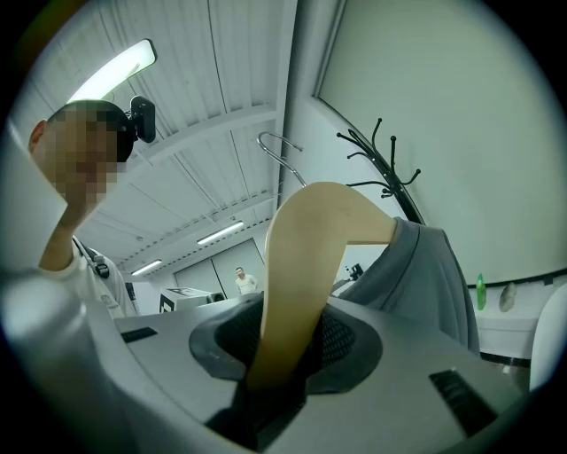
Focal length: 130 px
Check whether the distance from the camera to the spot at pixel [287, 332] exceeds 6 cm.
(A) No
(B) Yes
(B) Yes
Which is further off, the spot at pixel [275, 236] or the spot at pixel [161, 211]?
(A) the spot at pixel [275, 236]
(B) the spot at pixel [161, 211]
(B) the spot at pixel [161, 211]
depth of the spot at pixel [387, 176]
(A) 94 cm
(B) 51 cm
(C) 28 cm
(B) 51 cm
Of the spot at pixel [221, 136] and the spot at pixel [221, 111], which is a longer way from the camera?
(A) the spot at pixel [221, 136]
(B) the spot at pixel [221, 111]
(A) the spot at pixel [221, 136]
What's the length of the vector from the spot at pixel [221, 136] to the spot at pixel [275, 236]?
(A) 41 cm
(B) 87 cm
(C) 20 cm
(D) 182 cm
(D) 182 cm
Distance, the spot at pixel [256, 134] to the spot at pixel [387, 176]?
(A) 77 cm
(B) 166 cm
(B) 166 cm
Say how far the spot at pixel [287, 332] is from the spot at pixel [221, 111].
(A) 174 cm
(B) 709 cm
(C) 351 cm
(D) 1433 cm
(A) 174 cm
